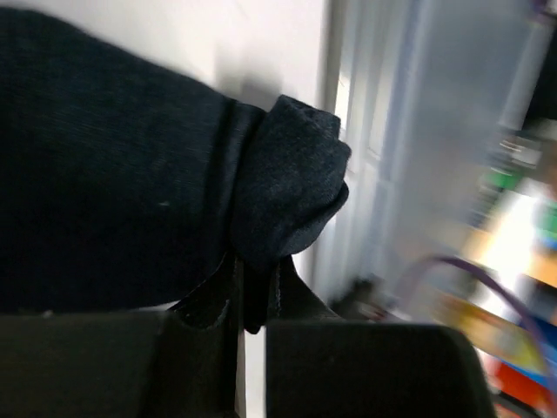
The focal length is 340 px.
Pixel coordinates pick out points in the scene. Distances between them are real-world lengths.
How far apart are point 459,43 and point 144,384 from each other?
330 mm

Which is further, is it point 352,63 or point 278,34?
point 352,63

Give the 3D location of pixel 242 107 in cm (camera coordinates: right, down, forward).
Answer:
(-1.2, -3.6, 11.9)

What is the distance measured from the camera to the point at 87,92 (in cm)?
8.7

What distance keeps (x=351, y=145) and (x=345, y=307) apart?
126 millimetres

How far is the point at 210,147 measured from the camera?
0.117 metres

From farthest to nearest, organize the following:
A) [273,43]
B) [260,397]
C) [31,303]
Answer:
[273,43] > [31,303] > [260,397]

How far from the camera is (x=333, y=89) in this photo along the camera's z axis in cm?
17.0

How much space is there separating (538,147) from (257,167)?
84.1 cm

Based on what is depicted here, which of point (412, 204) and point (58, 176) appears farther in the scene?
point (412, 204)

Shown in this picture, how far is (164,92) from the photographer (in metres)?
0.102

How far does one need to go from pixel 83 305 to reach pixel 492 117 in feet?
1.778

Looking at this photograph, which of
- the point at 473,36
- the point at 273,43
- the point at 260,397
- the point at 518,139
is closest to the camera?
the point at 260,397

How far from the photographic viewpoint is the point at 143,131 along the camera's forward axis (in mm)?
100

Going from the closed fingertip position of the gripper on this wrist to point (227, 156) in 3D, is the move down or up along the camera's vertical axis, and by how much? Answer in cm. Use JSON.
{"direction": "up", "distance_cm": 3.7}

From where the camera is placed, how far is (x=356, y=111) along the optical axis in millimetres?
191

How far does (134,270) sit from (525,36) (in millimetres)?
572

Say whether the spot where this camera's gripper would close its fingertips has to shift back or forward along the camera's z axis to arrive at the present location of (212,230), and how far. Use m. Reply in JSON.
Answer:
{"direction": "back", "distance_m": 0.027}

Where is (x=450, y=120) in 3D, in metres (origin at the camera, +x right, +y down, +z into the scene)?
(0.168, -0.088, 0.329)

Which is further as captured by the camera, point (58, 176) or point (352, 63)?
point (352, 63)

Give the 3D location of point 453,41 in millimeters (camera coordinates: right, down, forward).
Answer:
(138, -133, 263)

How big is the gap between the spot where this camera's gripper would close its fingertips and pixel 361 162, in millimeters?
102

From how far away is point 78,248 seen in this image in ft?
0.321

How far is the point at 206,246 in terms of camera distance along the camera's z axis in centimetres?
12.4

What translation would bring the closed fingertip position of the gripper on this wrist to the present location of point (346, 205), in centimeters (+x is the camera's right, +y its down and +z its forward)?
(5.1, -2.2, 7.2)

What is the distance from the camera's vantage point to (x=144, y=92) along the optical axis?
0.098 metres
